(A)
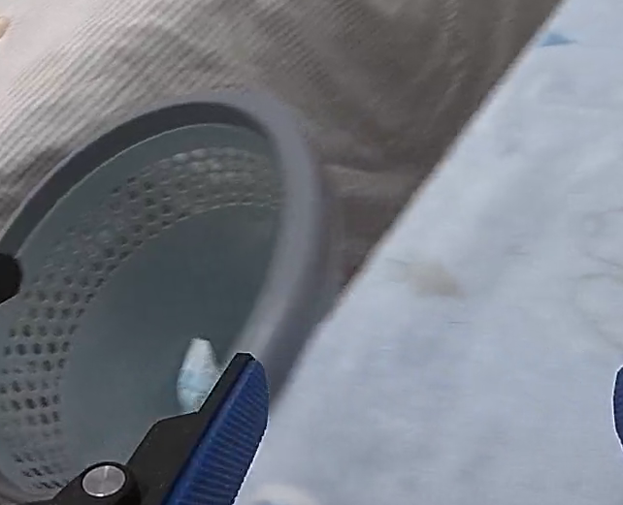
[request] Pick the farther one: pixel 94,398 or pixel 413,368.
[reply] pixel 94,398
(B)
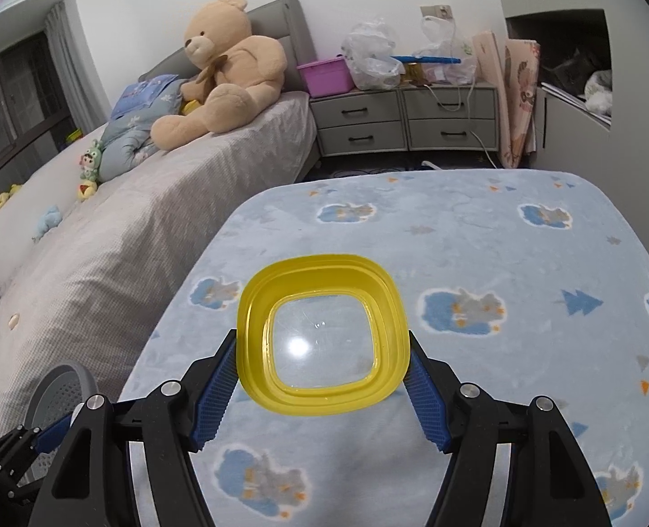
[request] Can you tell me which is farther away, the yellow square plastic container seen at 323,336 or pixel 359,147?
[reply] pixel 359,147
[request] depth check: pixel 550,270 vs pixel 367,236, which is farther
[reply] pixel 367,236
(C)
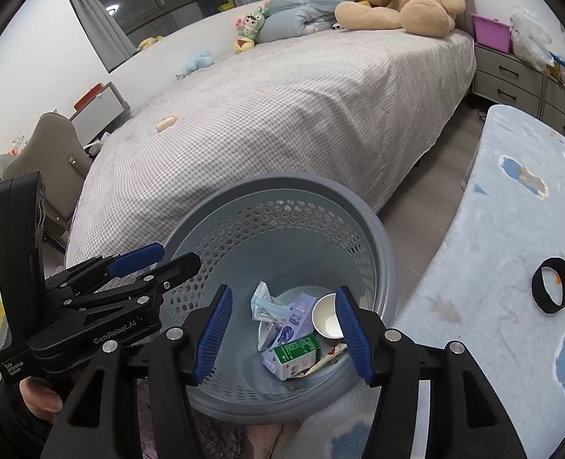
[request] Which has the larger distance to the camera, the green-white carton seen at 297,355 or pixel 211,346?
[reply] green-white carton seen at 297,355
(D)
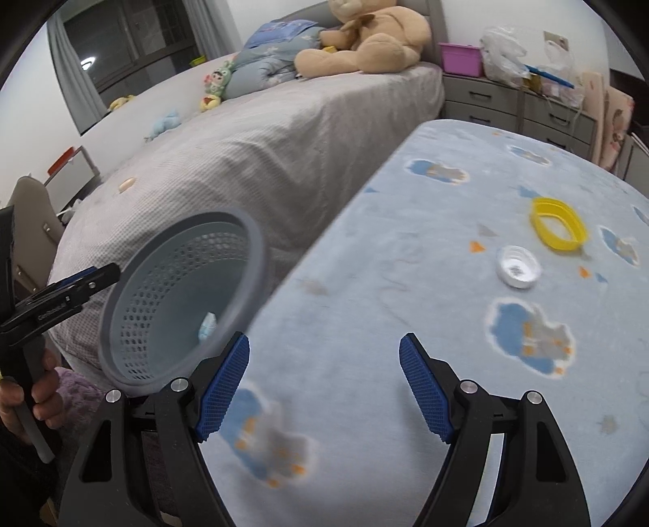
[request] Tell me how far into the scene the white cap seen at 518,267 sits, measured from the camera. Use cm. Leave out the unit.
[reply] 17.2
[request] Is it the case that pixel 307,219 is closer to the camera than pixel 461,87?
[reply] Yes
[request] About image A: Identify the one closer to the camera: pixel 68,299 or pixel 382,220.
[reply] pixel 68,299
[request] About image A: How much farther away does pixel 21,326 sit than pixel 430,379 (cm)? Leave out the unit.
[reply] 17.9
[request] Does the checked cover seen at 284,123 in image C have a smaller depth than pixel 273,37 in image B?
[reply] Yes
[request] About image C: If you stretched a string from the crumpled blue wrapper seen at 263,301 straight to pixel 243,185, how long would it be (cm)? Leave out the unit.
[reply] 21.1
